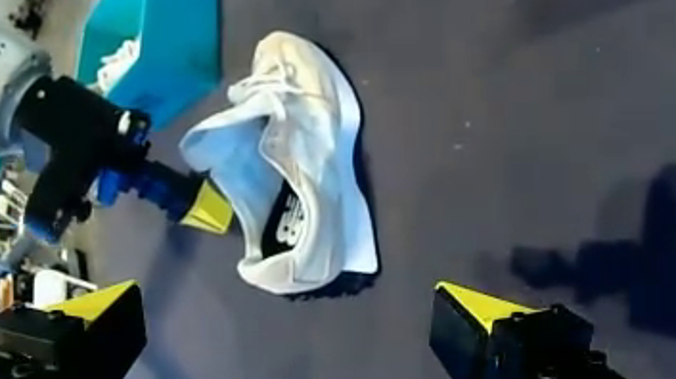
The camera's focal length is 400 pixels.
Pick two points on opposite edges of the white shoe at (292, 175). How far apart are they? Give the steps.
True span ≈ 20.6 cm
Endpoints: (247, 79), (340, 274)
Span in the image = sqrt((340 - 247)^2 + (274 - 79)^2) = 216 px
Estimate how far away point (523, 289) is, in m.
0.259
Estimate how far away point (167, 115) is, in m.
0.685
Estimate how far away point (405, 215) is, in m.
0.351
